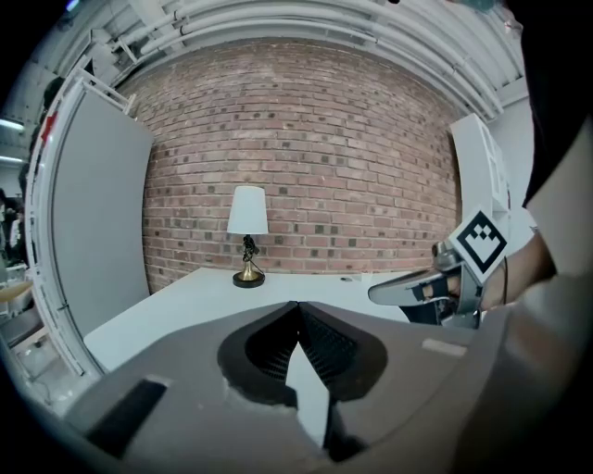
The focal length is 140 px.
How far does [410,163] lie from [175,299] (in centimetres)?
132.0

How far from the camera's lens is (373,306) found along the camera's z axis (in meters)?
0.42

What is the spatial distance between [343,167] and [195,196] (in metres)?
0.77

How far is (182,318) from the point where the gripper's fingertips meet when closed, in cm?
39.6

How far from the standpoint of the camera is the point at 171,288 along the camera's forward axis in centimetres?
39.9

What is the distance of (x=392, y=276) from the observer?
680 millimetres

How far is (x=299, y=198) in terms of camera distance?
2.141 ft

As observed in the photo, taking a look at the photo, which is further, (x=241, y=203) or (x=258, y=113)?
(x=258, y=113)

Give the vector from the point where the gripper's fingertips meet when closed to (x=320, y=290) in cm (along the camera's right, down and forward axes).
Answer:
(8.3, 16.4, 42.2)

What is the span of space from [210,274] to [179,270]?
0.900 feet

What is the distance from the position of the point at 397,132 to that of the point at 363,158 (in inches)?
14.48

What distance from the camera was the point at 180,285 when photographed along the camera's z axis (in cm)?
43.1

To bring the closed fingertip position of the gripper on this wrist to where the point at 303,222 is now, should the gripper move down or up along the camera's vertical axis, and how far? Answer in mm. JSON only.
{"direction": "up", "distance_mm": 116}

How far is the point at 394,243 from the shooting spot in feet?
2.33

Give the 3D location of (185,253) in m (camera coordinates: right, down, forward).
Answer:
(-0.602, 0.094, 0.636)

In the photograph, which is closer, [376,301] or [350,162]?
[376,301]

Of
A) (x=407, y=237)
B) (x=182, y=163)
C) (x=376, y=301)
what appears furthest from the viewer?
(x=407, y=237)

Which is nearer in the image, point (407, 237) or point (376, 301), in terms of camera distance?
point (376, 301)

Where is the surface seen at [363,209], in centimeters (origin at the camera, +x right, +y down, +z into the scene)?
(34.3, -13.6, 68.0)

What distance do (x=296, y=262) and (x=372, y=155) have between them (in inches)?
28.10

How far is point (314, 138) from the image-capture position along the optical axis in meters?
0.63

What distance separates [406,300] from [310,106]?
91.7cm

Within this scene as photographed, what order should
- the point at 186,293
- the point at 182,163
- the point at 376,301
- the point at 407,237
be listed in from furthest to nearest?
the point at 407,237, the point at 182,163, the point at 186,293, the point at 376,301

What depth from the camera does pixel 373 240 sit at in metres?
0.70

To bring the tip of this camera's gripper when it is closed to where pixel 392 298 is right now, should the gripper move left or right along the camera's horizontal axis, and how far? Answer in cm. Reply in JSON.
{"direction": "right", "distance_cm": 11.7}

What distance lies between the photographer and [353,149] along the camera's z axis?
64.4cm

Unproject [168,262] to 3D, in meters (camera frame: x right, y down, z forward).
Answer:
(-0.746, 0.155, 0.632)
